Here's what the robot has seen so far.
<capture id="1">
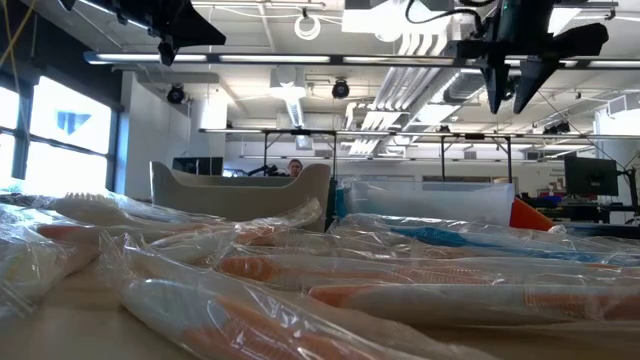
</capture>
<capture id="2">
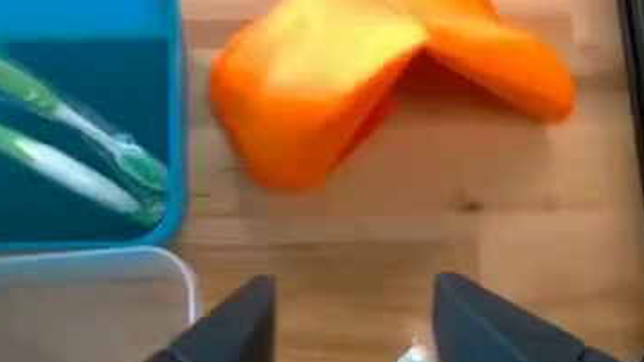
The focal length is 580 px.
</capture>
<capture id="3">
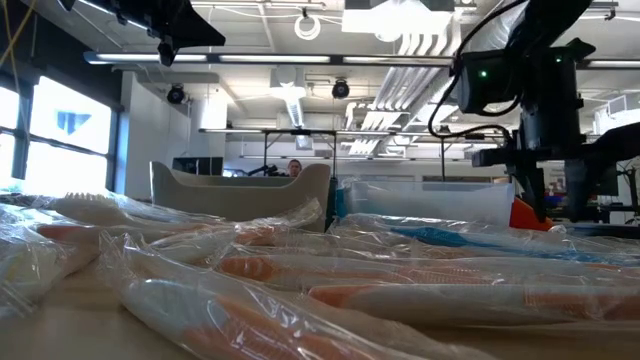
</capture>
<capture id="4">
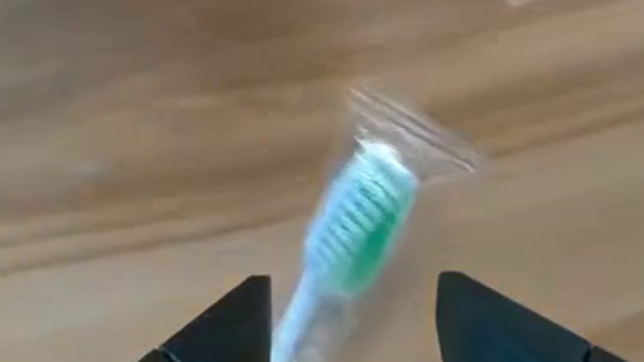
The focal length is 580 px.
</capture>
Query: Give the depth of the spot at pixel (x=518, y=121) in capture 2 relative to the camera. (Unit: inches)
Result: approx. 11.8in
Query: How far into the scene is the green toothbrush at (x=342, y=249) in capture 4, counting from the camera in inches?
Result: approx. 5.0in
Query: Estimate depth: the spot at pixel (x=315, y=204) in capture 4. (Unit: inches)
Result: approx. 4.9in
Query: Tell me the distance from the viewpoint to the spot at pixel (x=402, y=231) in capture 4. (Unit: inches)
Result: approx. 5.1in
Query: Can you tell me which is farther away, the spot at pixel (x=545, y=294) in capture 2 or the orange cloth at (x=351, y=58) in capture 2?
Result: the spot at pixel (x=545, y=294) in capture 2
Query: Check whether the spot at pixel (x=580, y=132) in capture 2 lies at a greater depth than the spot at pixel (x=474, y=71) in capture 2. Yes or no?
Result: yes
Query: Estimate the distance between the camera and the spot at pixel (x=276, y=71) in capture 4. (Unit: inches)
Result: approx. 4.7in
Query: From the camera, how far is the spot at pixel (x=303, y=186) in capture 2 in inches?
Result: approx. 11.1in
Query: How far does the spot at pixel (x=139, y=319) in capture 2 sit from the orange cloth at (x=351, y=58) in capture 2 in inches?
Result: approx. 6.2in
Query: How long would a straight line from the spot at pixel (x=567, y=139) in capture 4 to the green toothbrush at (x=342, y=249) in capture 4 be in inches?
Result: approx. 2.1in
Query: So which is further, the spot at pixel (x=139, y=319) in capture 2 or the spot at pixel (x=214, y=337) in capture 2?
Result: the spot at pixel (x=139, y=319) in capture 2
